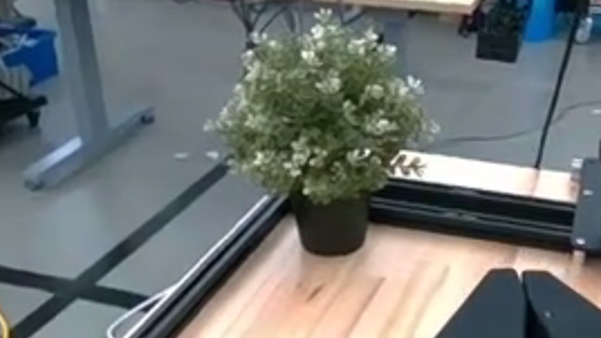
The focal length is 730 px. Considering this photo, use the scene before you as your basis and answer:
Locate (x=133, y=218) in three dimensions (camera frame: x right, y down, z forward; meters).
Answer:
(-0.535, 0.166, 2.581)

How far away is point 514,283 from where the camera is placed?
0.094m

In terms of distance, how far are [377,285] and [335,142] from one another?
14.4cm

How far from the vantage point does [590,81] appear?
11.812 ft

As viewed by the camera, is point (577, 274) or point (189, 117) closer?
point (577, 274)

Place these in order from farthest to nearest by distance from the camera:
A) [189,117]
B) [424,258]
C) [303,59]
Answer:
[189,117]
[424,258]
[303,59]

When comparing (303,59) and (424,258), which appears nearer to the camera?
(303,59)

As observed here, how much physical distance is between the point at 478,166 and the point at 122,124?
8.179ft

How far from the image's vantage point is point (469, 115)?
10.625 feet

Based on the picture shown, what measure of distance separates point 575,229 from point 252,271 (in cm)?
31.5

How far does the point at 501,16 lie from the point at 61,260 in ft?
5.024

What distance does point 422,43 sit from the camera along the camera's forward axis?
4.186m

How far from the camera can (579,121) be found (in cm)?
312.6

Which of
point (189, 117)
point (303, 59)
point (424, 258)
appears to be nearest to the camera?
point (303, 59)

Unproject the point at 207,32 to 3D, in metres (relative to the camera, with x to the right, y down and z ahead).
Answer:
(-0.520, -0.807, 4.522)

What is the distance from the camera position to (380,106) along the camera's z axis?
0.622 metres

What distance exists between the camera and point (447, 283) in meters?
0.660

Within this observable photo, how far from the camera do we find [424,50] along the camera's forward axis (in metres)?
4.104

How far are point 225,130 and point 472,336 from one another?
0.591 m

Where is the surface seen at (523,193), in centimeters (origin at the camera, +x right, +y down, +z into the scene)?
(25.3, 2.8, 79.5)

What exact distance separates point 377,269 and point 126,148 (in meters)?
2.520

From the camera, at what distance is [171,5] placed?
5.043 meters
